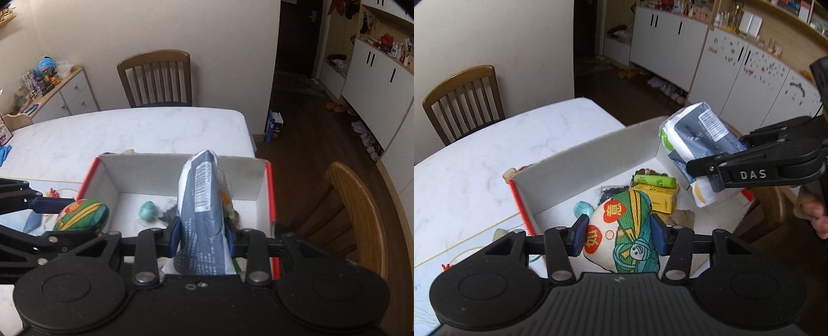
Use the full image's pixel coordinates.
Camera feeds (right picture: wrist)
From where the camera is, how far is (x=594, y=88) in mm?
2060

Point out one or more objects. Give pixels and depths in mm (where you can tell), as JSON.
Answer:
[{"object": "packet", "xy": [701, 144]}, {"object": "stuffed cloth pouch", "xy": [623, 233], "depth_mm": 119}, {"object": "open cardboard box", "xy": [584, 165], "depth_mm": 290}, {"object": "yellow carton", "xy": [660, 197], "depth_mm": 280}, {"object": "green tube", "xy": [655, 180], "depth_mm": 306}]

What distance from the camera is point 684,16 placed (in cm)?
138.5

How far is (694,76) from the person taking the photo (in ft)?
5.463

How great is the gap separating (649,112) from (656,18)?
3.700 ft

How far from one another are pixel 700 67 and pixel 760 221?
1.661 m

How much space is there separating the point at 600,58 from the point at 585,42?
14.79 inches

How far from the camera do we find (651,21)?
1691 mm

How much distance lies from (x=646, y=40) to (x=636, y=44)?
0.182 m

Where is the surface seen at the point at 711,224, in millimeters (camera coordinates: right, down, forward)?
(168, 99, 312)

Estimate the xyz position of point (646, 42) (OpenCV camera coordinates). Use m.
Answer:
(0.323, -1.521, 1.915)

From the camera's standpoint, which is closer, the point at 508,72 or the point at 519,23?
the point at 519,23

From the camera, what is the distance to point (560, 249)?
0.252 ft

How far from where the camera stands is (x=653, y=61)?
1.991 meters

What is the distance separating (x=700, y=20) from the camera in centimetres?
135.0

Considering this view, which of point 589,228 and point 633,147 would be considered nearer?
point 589,228

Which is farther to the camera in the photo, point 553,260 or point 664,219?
point 664,219

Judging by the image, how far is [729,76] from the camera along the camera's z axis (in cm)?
136.0
